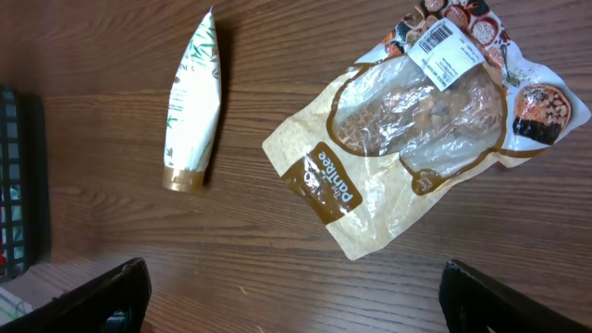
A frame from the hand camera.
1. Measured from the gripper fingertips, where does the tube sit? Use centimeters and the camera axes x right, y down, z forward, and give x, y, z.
-11.3, -10.8, 24.9
